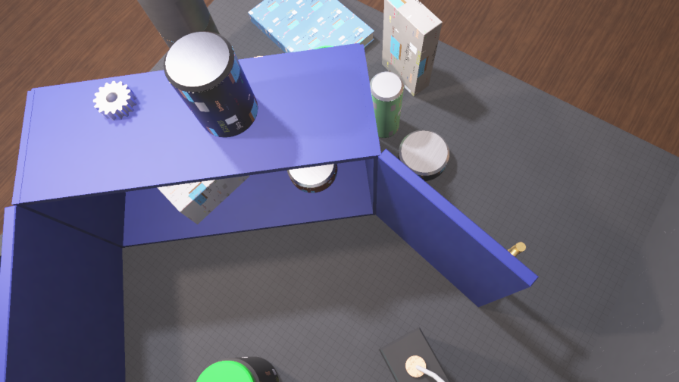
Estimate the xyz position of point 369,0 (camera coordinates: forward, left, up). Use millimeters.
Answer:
(1775, -119, 758)

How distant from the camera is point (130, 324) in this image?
724 mm

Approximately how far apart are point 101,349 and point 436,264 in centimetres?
51.2

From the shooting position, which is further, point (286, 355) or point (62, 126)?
point (286, 355)

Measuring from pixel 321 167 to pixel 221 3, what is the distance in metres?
0.455

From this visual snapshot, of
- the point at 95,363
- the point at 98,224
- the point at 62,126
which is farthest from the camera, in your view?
the point at 98,224

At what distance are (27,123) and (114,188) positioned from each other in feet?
0.521

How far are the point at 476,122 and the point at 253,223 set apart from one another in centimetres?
43.3

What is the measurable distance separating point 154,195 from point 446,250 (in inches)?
20.12

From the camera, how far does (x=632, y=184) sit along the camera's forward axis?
0.746 metres

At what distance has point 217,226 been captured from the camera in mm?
761

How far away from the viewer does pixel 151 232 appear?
76.5 centimetres

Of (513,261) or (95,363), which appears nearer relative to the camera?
(513,261)

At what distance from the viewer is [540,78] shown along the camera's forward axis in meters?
1.607

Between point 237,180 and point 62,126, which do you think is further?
point 237,180

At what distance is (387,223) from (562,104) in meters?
0.389

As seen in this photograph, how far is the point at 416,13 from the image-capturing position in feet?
2.231

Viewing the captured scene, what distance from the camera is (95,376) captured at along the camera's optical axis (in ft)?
2.035

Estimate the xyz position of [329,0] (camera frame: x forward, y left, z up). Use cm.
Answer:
(88.5, 2.0, 37.8)

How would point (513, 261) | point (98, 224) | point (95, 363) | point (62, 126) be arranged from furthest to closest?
point (98, 224), point (95, 363), point (62, 126), point (513, 261)

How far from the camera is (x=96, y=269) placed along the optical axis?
0.677m

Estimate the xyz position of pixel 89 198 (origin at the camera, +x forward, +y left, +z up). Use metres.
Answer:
(0.682, 0.381, -0.012)

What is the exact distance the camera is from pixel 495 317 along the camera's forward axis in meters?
0.690
